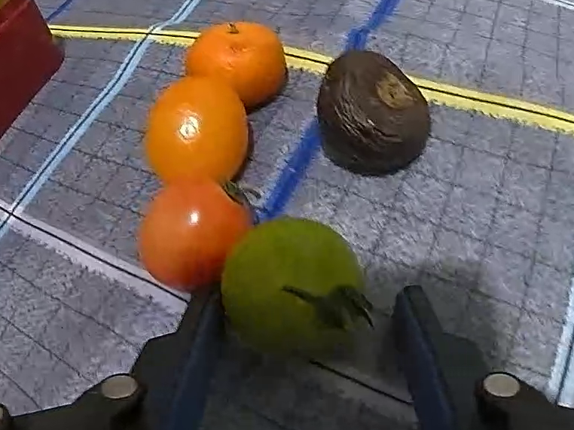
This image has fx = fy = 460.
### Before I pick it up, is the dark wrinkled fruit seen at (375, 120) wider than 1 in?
yes

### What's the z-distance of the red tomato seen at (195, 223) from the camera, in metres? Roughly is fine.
0.12 m

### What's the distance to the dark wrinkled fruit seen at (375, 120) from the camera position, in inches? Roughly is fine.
5 in

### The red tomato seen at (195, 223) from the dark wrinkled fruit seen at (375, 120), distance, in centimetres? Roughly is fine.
6 cm

